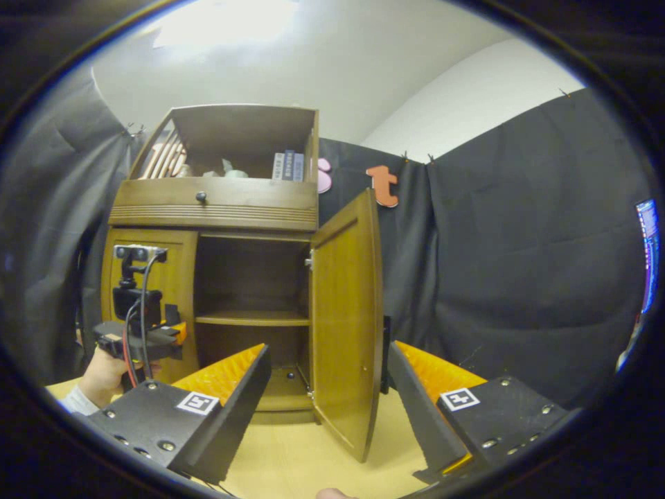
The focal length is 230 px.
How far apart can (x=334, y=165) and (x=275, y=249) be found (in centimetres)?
71.9

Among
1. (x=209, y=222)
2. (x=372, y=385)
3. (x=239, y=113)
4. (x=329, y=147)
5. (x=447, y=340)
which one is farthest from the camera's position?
(x=329, y=147)

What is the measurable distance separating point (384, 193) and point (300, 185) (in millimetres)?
745

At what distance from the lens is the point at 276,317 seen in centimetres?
55.7

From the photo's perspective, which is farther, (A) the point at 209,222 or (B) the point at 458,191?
(B) the point at 458,191

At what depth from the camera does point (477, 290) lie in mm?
877

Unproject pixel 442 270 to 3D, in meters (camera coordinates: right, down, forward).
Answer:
(0.594, 0.126, 1.097)

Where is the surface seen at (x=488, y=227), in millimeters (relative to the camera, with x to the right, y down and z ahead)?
(752, -124, 885)

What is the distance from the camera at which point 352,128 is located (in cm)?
250.2

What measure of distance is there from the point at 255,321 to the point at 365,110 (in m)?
2.74

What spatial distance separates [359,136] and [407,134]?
1.05m

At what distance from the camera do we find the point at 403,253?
1113 mm

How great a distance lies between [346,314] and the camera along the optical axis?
0.32m

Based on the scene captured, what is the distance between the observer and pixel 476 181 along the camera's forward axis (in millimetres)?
979

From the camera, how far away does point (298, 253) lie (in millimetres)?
727

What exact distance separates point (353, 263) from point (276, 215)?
0.29 m

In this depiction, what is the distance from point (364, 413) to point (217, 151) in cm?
119.2

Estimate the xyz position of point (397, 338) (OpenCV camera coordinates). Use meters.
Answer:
(0.328, 0.499, 0.992)

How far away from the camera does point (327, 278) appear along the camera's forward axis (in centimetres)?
42.0

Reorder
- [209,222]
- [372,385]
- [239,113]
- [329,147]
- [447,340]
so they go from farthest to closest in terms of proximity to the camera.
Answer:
[329,147] > [447,340] > [239,113] > [209,222] > [372,385]

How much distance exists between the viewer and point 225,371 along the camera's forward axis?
0.328 feet

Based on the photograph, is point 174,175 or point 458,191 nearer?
point 174,175

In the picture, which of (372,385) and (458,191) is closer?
(372,385)
